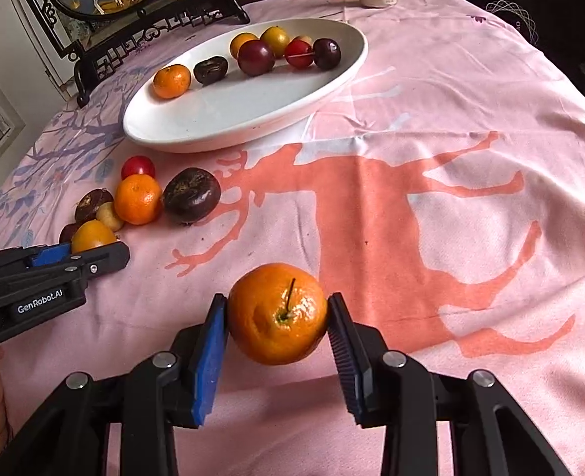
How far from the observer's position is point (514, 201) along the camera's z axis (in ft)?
0.465

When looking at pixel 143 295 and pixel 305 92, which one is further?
pixel 305 92

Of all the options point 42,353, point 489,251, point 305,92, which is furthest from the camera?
point 305,92

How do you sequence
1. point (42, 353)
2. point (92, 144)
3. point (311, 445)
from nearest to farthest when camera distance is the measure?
1. point (311, 445)
2. point (42, 353)
3. point (92, 144)

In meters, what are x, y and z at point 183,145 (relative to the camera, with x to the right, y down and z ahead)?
(-0.077, -0.066, 0.201)

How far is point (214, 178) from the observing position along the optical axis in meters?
0.196

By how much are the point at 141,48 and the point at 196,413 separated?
31.08 inches

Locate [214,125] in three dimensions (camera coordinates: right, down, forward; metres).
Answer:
(-0.068, -0.099, 0.251)

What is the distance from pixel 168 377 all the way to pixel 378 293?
10.3 centimetres

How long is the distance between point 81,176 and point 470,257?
37.3 cm

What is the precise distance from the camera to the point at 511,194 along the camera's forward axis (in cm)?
14.5

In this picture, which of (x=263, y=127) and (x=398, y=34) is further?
(x=398, y=34)

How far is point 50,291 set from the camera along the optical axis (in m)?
0.106

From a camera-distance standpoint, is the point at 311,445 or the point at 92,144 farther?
the point at 92,144

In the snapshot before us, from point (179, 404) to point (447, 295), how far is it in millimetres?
122

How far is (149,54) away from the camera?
0.524 metres

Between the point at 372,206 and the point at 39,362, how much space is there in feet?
0.850

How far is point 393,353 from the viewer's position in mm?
79

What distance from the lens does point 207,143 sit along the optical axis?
7.81 inches

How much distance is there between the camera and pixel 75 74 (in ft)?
1.481

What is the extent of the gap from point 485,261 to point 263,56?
271 mm

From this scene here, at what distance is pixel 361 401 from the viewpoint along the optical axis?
70mm

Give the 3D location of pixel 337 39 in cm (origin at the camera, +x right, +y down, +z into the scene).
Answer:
(5.0, -21.0, 27.4)
